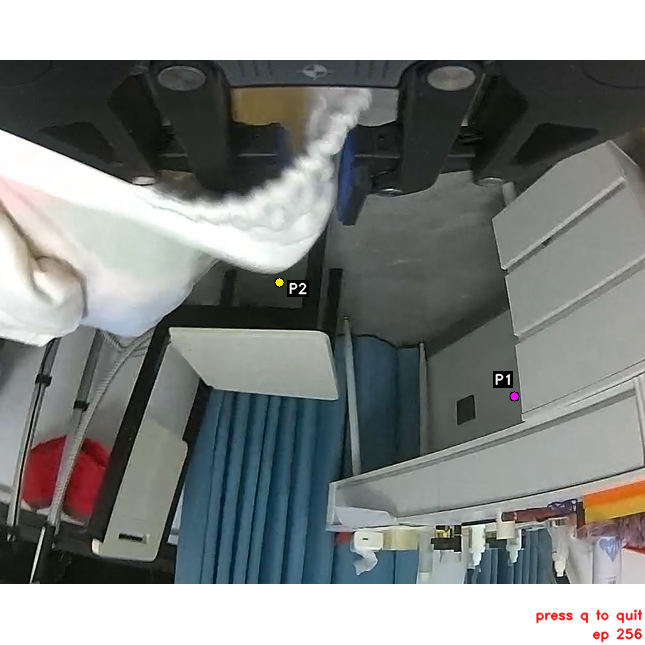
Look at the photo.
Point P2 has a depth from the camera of 5 ft.
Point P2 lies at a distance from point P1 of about 3 ft.
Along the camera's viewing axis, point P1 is 5 ft out.
